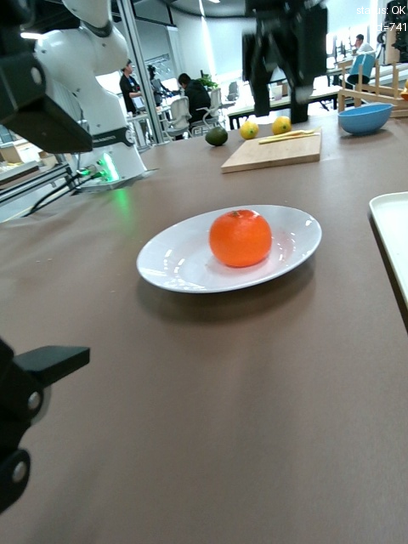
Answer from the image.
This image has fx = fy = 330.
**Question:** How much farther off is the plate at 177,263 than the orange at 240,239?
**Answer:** 58 millimetres

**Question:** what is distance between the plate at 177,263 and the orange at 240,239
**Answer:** 99 millimetres

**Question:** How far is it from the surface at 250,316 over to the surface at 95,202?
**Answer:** 662 millimetres

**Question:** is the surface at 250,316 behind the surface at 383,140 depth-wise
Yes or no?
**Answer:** no

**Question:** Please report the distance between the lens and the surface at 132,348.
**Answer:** 317 millimetres

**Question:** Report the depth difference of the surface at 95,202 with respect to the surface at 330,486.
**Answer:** 673 millimetres

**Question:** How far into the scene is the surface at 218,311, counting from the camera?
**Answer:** 338 millimetres

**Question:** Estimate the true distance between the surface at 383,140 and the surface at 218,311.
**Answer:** 707 millimetres

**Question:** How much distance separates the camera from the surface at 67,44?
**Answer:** 795 millimetres

